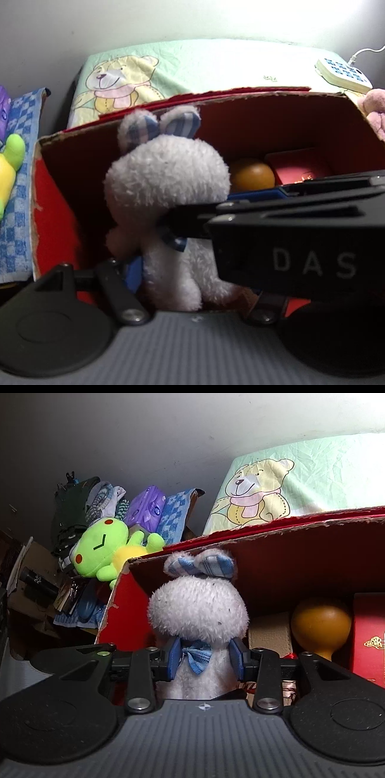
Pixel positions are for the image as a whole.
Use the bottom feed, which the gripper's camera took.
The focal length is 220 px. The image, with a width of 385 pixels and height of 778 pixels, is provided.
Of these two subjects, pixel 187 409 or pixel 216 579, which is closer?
pixel 216 579

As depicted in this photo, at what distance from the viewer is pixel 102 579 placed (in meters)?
0.386

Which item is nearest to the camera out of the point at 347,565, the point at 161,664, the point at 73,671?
the point at 73,671

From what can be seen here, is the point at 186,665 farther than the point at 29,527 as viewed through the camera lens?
No

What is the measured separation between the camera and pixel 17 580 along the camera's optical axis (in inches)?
32.69

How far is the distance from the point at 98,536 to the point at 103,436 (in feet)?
1.300

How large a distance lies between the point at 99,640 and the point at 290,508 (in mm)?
314

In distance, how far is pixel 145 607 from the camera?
9.40 inches

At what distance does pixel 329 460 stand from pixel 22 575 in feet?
3.357

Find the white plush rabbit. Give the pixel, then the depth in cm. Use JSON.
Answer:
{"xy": [199, 614], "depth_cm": 13.2}

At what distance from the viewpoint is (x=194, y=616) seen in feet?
0.434

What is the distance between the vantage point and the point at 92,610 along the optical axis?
50.6cm

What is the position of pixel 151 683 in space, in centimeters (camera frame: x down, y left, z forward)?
(3.3, 1.4, 6.9)

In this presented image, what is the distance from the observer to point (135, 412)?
0.436 metres

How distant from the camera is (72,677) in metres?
0.069

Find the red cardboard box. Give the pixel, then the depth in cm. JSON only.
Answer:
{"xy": [323, 541], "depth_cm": 12.3}

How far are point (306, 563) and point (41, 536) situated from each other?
184.5cm

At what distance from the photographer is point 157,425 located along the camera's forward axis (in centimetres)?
46.5

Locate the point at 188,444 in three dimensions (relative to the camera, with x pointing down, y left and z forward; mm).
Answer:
(-375, 16, 502)
